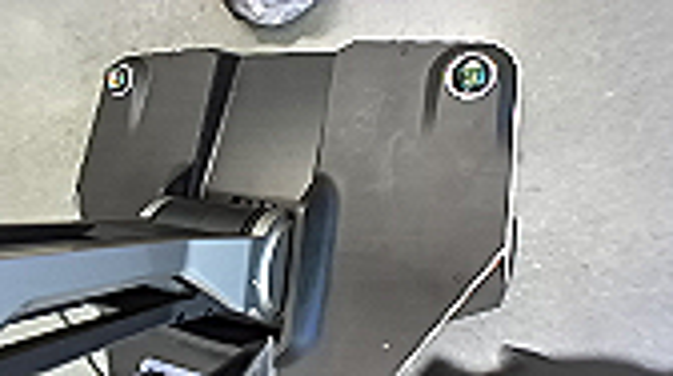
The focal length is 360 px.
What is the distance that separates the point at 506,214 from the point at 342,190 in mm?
183

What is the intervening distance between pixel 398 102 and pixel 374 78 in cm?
4.7

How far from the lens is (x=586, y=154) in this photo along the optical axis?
61.5cm

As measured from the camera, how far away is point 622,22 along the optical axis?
0.614 m

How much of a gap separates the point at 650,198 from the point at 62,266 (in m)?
0.768

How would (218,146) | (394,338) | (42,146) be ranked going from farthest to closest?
(42,146) → (218,146) → (394,338)

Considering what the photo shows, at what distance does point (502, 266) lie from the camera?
0.383 metres

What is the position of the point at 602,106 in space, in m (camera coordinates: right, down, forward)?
(0.453, -0.139, 0.613)

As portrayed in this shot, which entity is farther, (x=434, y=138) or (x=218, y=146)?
(x=218, y=146)

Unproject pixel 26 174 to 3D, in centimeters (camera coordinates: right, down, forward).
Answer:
(-89.3, -4.0, 104.2)

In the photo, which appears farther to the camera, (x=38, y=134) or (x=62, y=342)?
(x=38, y=134)

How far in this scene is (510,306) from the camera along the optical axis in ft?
2.074

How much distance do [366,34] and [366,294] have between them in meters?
0.560

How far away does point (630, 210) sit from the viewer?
1.942 feet

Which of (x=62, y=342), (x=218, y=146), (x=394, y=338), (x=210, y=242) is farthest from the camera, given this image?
(x=218, y=146)

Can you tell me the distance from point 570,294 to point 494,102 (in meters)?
0.405

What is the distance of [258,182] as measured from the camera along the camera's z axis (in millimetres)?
516

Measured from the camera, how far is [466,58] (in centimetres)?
41.5

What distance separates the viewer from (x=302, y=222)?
408 millimetres

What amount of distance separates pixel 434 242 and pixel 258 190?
252 mm

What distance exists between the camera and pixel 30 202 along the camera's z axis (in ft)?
3.382

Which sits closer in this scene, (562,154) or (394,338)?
(394,338)

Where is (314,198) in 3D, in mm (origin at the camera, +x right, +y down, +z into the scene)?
(-25, 12, 423)
